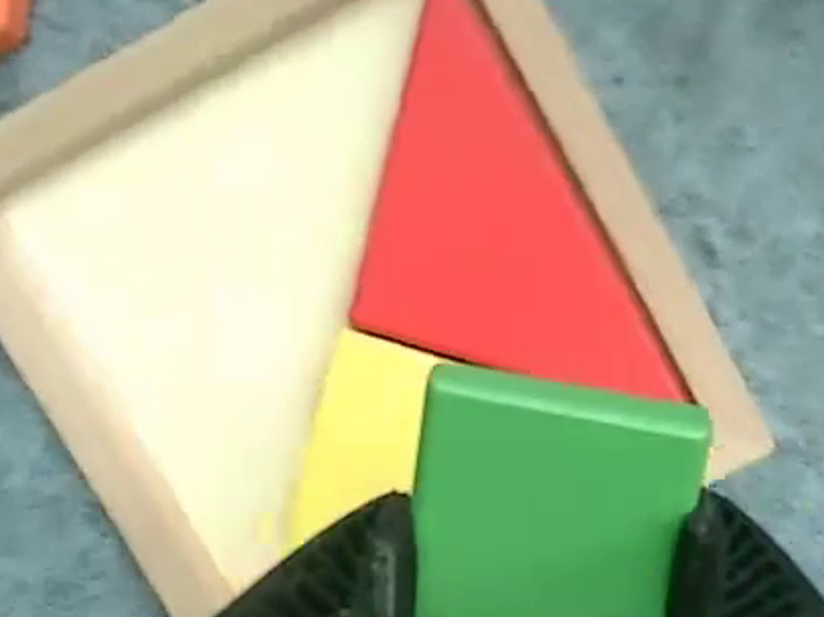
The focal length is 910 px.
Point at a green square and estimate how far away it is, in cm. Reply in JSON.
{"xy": [553, 492], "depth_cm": 11.9}
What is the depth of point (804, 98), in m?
0.175
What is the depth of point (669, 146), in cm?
17.6
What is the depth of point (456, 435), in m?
0.119
